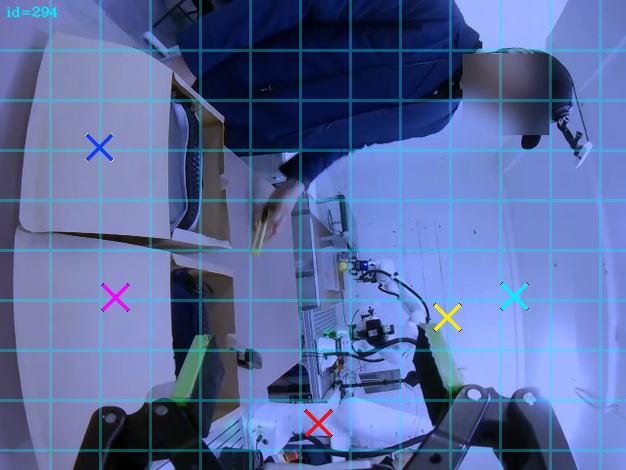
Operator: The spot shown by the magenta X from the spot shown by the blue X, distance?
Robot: 0.5 feet
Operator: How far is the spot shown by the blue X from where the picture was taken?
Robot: 1.0 feet
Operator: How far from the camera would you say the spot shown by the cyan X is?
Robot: 11.0 feet
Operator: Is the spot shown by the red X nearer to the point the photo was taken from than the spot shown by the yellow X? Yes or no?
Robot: yes
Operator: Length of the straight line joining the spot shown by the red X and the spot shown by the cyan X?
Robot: 10.5 feet
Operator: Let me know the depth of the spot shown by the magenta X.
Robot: 1.1 feet
